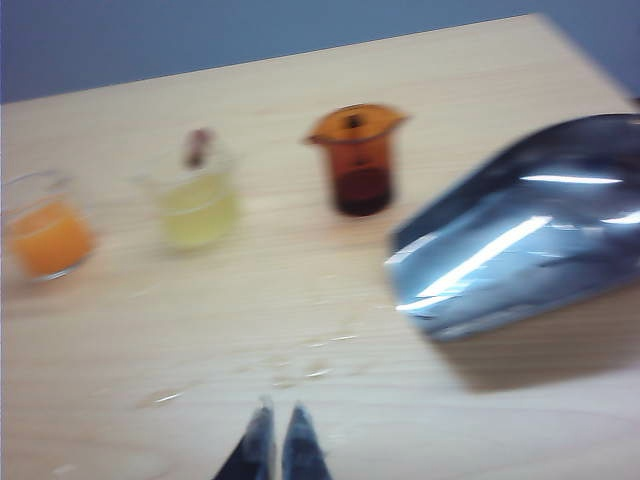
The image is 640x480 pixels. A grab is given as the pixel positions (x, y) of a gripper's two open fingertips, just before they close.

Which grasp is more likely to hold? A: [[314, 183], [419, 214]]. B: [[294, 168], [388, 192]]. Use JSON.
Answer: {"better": "B", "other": "slips"}

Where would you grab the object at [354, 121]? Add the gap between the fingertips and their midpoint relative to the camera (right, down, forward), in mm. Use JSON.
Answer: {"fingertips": [[300, 171], [423, 151]], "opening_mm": 88, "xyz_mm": [25, -55, 326]}

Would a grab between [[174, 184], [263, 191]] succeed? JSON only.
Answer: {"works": true}

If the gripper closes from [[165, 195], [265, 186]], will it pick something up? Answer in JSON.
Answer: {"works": true}

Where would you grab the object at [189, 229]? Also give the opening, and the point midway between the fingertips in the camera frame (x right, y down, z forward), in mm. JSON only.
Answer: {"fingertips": [[152, 221], [248, 224]], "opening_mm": 83, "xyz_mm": [-96, -12, 343]}

